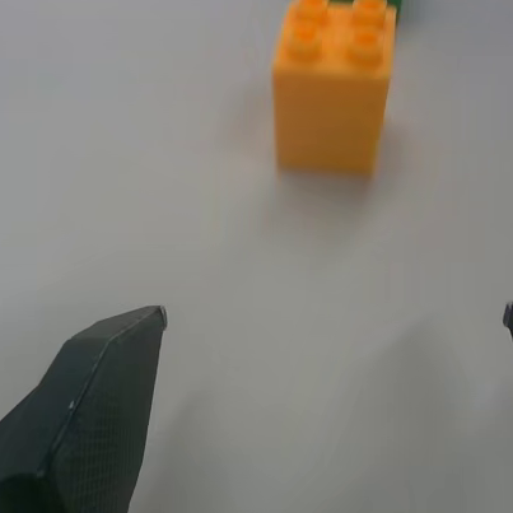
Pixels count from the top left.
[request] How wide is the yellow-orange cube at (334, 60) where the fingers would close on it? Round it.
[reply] around 3 centimetres
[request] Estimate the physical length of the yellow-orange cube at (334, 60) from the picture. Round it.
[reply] around 5 centimetres
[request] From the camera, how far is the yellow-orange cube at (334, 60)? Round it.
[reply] around 13 centimetres
